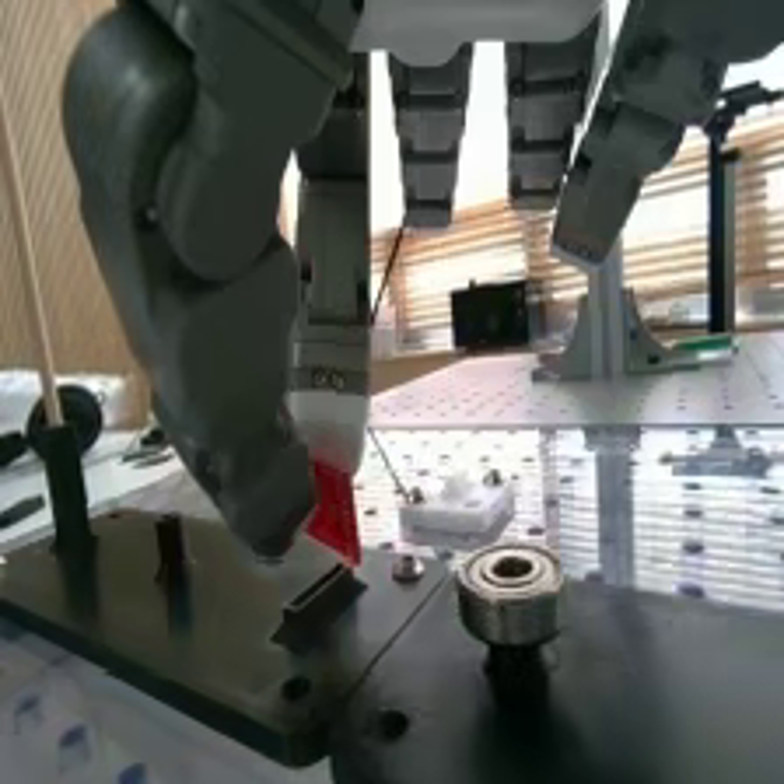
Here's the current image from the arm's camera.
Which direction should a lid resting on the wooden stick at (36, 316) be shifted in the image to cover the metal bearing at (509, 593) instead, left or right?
Right
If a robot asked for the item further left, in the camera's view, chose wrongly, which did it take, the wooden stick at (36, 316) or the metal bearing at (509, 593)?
The metal bearing
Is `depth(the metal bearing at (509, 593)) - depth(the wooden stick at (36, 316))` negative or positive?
Negative
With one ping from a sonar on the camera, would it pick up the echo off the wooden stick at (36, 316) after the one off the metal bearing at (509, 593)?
Yes
